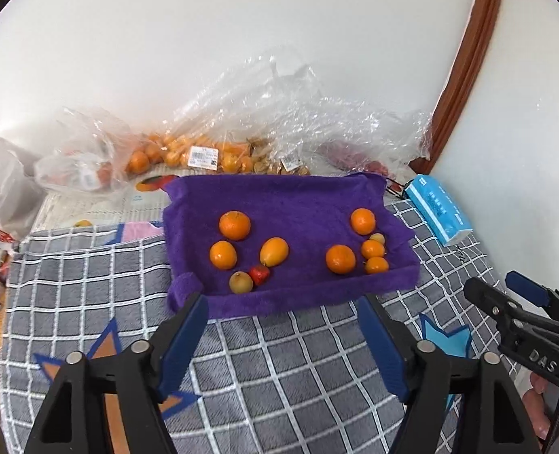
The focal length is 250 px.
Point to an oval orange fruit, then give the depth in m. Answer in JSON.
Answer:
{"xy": [274, 251], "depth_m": 0.301}

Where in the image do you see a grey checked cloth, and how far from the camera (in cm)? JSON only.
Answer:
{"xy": [287, 374], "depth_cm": 22.5}

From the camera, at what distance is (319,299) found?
0.278m

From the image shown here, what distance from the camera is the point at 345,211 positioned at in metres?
0.421

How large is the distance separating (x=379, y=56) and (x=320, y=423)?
2.142ft

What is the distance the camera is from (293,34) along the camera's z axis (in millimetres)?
367

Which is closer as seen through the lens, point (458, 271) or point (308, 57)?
point (458, 271)

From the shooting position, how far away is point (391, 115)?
33.3cm

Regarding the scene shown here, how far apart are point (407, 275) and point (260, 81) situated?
383 millimetres

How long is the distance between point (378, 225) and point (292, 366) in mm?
272

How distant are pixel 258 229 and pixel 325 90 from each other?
1.136ft

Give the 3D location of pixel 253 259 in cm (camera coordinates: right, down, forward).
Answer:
(-3.3, 4.2, 31.4)

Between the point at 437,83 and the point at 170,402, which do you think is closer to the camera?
the point at 170,402

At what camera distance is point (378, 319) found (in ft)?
0.292

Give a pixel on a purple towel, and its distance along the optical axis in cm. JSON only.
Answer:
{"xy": [303, 201], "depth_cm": 41.7}

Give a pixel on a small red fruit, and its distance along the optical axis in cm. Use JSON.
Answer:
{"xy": [259, 274], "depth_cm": 27.9}

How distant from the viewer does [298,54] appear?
40.1 cm

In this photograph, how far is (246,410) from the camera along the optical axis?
0.186m

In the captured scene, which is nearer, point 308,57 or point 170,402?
point 170,402

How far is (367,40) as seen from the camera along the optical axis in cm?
39.8

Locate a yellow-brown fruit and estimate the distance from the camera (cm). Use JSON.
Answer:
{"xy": [241, 282], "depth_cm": 26.3}

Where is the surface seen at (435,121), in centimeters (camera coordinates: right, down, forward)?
(45.6, -31.4, 58.1)
